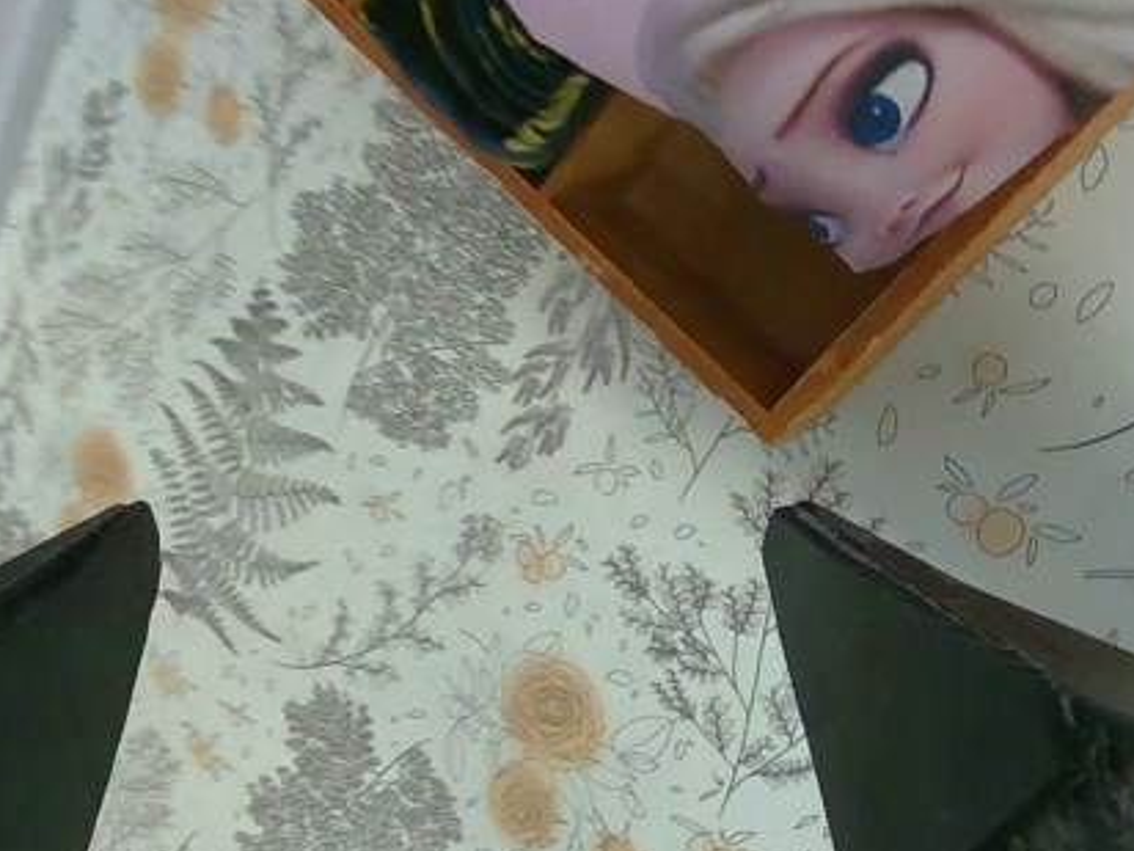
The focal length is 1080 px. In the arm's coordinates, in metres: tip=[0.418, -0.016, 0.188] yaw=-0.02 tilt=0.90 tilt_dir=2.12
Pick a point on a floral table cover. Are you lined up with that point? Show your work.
Floral table cover: pixel (466, 783)
Where the gripper would land if it went straight down: (781, 406)
Offset right in the image ≈ -0.127 m
Offset up in the image ≈ -0.157 m
Image right, in the arm's axes = (cos(yaw), sin(yaw)) = (cos(-0.02), sin(-0.02)) = (1.000, -0.020)
Image up, in the arm's axes = (-sin(yaw), cos(yaw)) = (0.020, 1.000)
Move = offset right * image right + offset up * image up = -0.127 * (1.000, -0.020) + (-0.157) * (0.020, 1.000) = (-0.130, -0.154) m
New position = tip + move = (0.418, -0.016) + (-0.130, -0.154) = (0.288, -0.170) m
Length of the move = sqrt((-0.130)^2 + (-0.154)^2) = 0.202 m
Lined up (within 0.02 m)? 0.202 >= 0.02, so no
